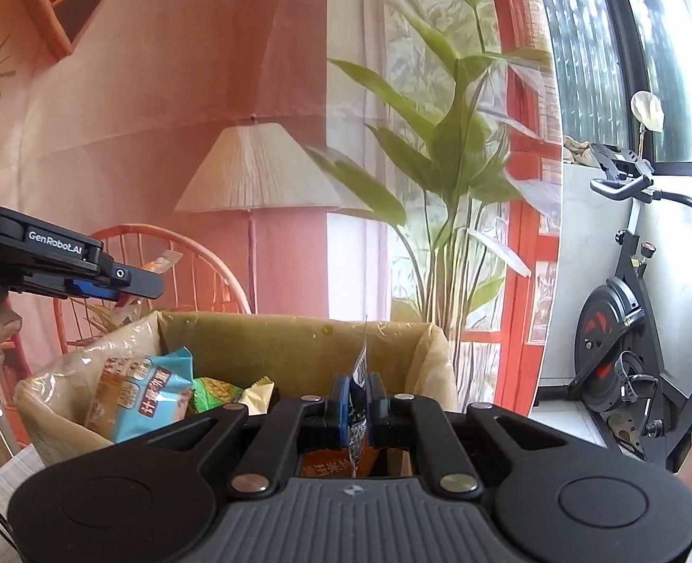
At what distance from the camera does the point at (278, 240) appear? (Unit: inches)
About 20.0in.
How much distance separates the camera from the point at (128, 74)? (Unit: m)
About 0.421m.
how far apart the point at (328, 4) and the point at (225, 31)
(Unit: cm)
About 16.2cm.
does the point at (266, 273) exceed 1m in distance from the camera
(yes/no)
No.
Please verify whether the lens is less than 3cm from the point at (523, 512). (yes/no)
No.
